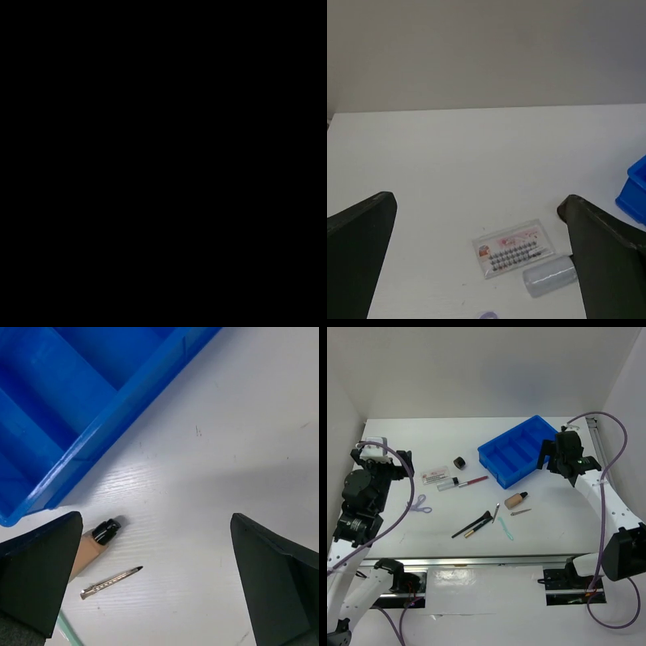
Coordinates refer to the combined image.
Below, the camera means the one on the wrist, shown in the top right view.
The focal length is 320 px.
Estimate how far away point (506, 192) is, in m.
0.569
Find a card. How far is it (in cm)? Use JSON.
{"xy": [514, 248], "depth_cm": 50.1}
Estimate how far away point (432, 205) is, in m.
0.550
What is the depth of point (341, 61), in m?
0.626
